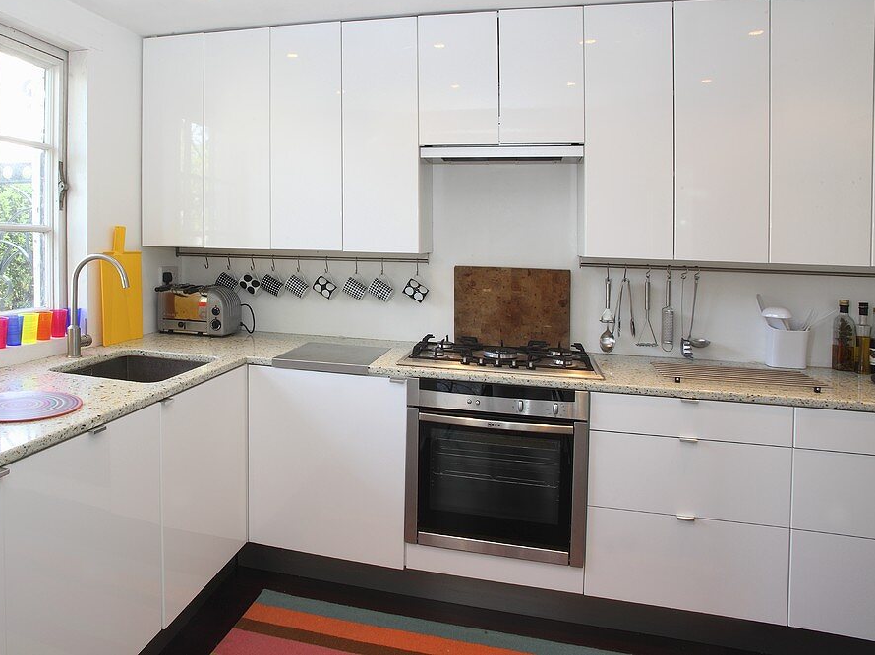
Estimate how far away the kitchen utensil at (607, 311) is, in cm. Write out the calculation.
Edges: (609, 268), (603, 324)
Physical size ≈ 24.7 cm
Size in the image = √((609 - 603)² + (324 - 268)²) = 56 px
Focal length ≈ 630 px
Distance from the camera = focal length · physical size / size in the image = 630 · 24.7 / 56 = 277.9 cm
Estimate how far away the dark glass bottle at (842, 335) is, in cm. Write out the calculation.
Edges: (844, 299), (844, 371)
Physical size ≈ 28.8 cm
Size in the image = 371 - 299 = 72 px
Distance from the camera = focal length · physical size / size in the image = 630 · 28.8 / 72 = 252.0 cm
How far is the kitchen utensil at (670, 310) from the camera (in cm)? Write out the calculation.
Edges: (672, 270), (663, 350)
Physical size ≈ 34.6 cm
Size in the image = √((672 - 663)² + (350 - 270)²) = 81 px
Distance from the camera = focal length · physical size / size in the image = 630 · 34.6 / 81 = 269.1 cm
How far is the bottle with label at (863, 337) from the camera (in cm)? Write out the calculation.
Edges: (865, 302), (863, 374)
Physical size ≈ 28.2 cm
Size in the image = √((865 - 863)² + (374 - 302)²) = 72 px
Distance from the camera = focal length · physical size / size in the image = 630 · 28.2 / 72 = 246.8 cm
